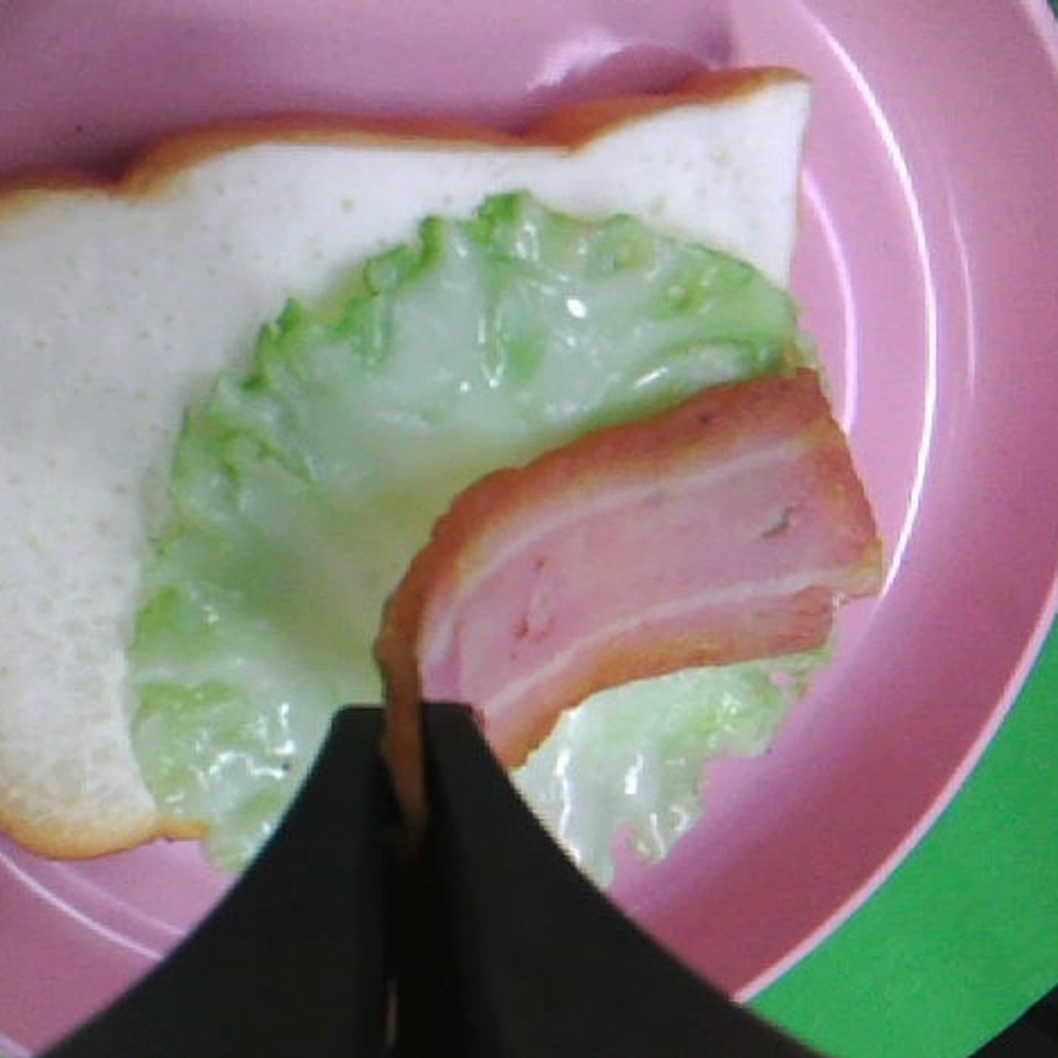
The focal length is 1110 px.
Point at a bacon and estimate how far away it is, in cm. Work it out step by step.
Position in the image: (698, 535)
Endpoints: (557, 449), (647, 676)
Size in the image = √((647 - 557)² + (676 - 449)²) = 244 px
Physical size ≈ 3.7 cm
Depth = focal length · physical size / size in the image = 1110 · 3.7 / 244 = 16.8 cm
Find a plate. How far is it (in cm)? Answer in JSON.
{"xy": [953, 260], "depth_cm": 18.8}
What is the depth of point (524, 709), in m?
0.150
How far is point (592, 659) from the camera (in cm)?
15.5
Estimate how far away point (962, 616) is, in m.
0.208
